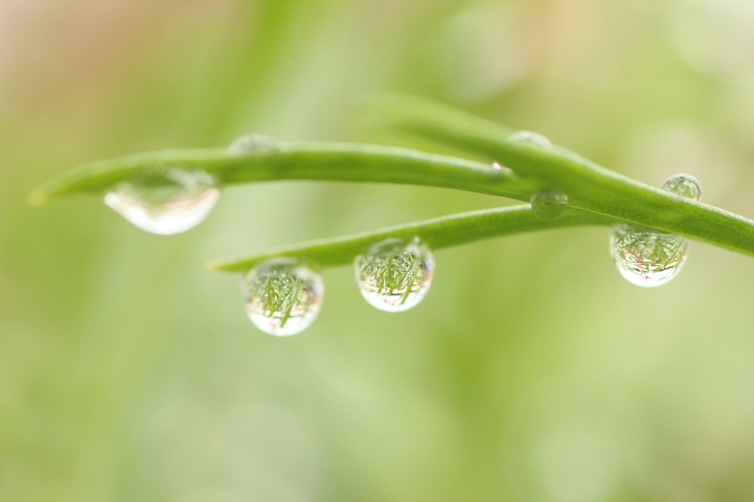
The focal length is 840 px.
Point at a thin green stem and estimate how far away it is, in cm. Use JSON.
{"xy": [297, 168], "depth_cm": 2.3}
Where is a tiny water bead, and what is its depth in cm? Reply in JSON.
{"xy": [165, 199], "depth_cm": 2.5}
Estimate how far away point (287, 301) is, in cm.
3.0
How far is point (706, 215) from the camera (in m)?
0.024
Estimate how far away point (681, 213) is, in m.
0.023
